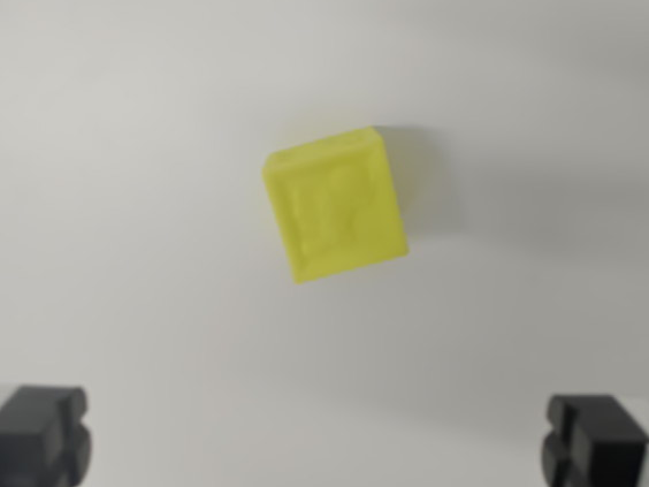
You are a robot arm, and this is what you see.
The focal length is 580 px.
how far the yellow cube at <334, 205> from the spot at <537, 28>
In cm, please. Approximately 13.3 centimeters.
What distance is the spot at <537, 28> from the camera at (cm)? Approximately 28.2 centimeters.
If you stretched a string from the spot at <457, 363> straight to the spot at <262, 325>, how long would it be (cm)? Approximately 11.1 centimeters.
Give me the depth of the yellow cube at <334, 205>. In cm, please. Approximately 25.4 centimeters.
At what distance from the camera does the spot at <178, 340> appear (cm)? Approximately 32.5 centimeters.
the depth at the spot at <262, 325> (cm)? Approximately 32.2 centimeters.
How far is the spot at <596, 354> from where the picture was taken (cm)? Approximately 32.5 centimeters.
